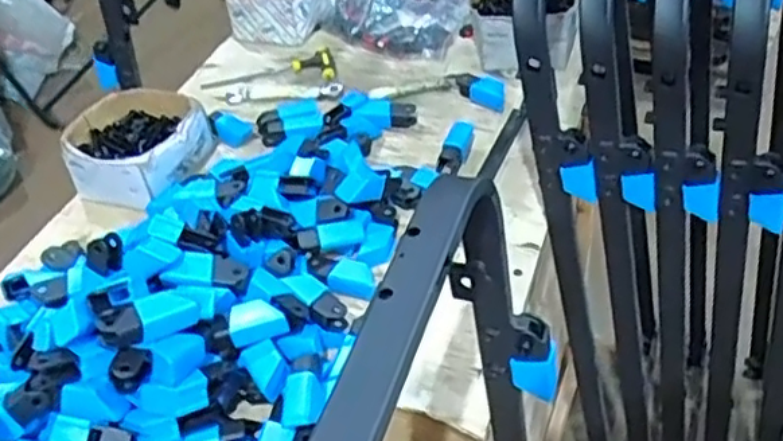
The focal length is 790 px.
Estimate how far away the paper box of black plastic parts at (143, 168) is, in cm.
105.0
